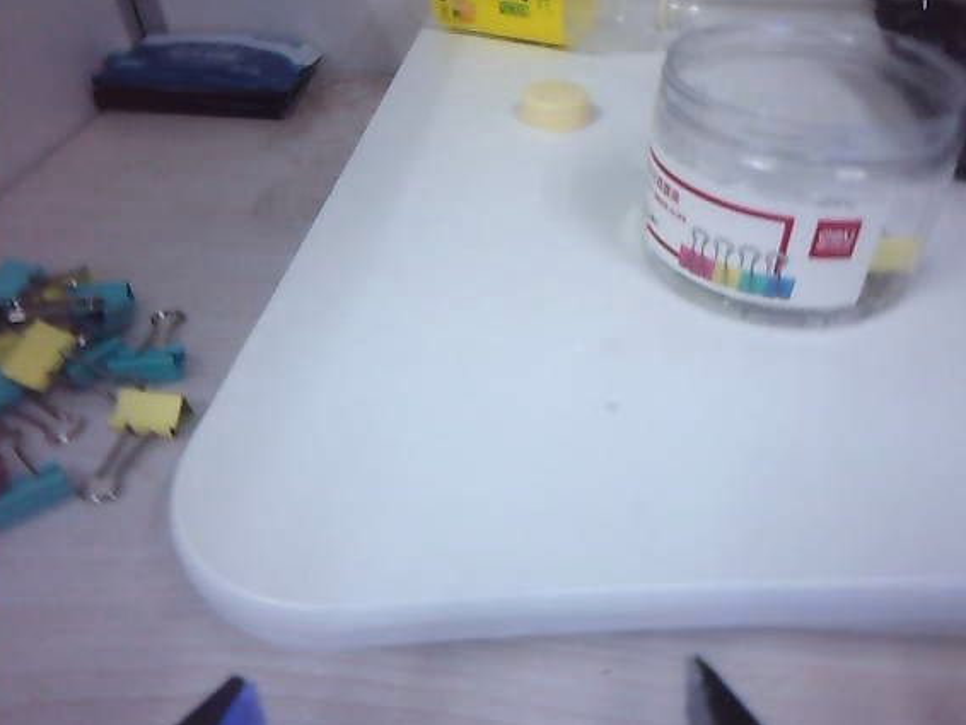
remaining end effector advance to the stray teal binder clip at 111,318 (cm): 23.6
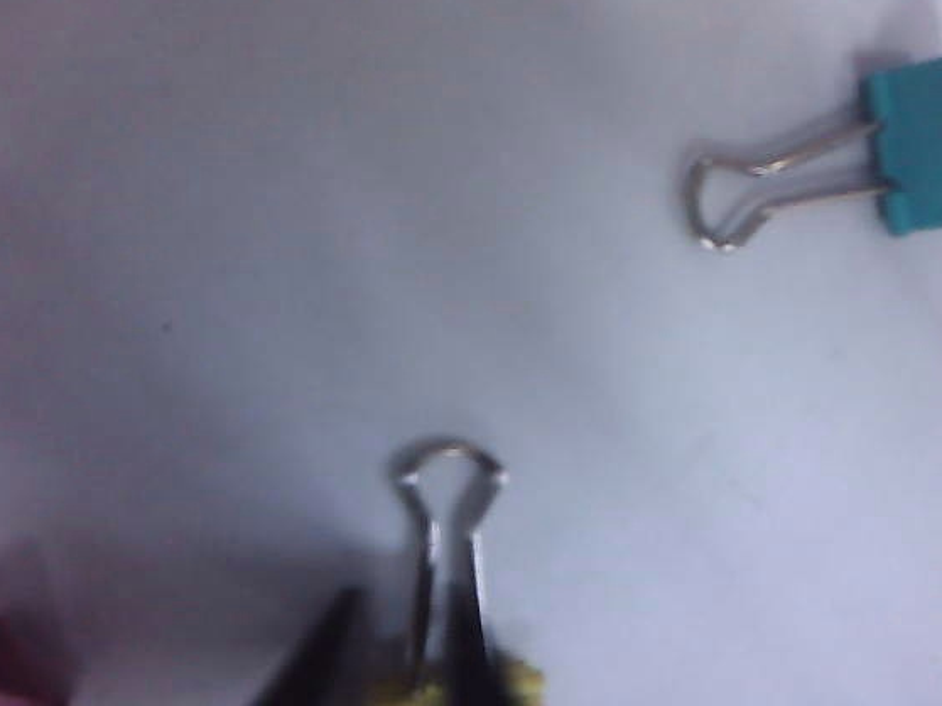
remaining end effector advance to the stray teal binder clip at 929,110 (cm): 4.9
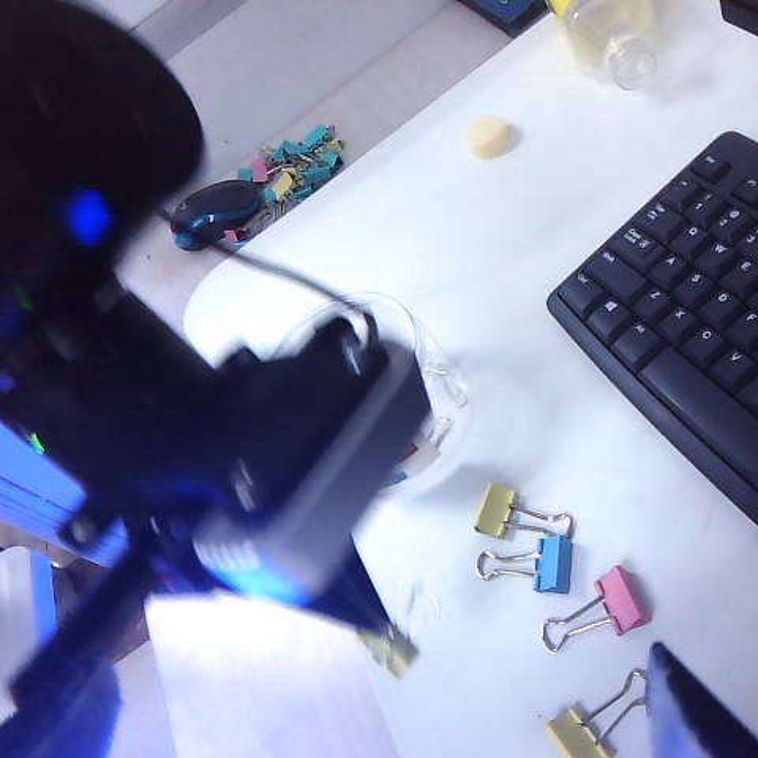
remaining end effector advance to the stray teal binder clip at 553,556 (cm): 18.7
